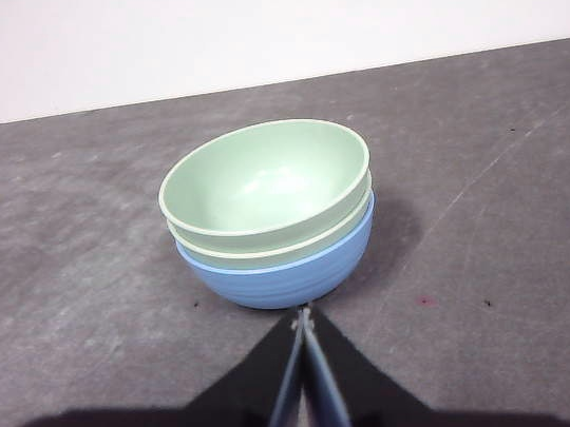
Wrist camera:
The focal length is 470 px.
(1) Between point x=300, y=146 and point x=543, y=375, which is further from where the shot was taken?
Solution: Point x=300, y=146.
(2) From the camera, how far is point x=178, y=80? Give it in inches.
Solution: ~31.9in.
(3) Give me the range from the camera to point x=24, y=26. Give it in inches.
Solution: ~31.8in.
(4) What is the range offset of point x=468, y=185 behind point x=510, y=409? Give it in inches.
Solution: ~6.8in.
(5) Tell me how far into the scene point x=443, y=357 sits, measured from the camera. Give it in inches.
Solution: ~10.1in.
